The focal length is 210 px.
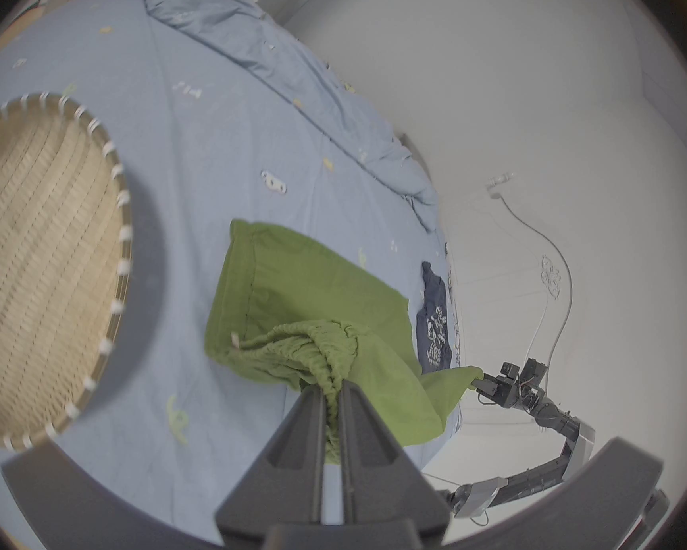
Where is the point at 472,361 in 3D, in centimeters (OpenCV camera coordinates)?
(66.3, 43.4, 90.4)

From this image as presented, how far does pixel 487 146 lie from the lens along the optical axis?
3.975 feet

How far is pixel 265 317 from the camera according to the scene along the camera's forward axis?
22.3 centimetres

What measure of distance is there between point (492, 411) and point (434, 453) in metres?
0.41

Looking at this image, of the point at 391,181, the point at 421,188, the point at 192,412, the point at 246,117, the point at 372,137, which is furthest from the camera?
the point at 421,188

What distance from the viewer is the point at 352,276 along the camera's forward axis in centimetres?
40.9

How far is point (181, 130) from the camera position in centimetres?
19.9

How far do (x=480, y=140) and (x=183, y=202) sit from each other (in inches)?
74.22

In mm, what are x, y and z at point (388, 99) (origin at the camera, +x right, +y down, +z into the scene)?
(332, -1236, 1169)

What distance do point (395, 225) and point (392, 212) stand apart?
5.4 centimetres

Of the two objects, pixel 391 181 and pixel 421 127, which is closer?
pixel 391 181

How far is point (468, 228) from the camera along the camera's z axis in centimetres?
116.8

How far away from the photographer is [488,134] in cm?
121.0

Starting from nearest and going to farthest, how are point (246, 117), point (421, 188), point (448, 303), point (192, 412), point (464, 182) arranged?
point (192, 412) < point (246, 117) < point (421, 188) < point (448, 303) < point (464, 182)

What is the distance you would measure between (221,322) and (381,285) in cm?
37.6

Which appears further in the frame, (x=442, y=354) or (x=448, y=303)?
(x=448, y=303)

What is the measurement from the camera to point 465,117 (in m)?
1.19

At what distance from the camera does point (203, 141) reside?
225mm

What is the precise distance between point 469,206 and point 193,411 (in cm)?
155.1

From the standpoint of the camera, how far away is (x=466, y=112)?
3.810ft

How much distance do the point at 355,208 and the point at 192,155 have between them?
36.4cm

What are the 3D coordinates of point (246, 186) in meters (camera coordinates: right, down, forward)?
(-0.142, -0.133, 0.271)

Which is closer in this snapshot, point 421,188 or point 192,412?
point 192,412
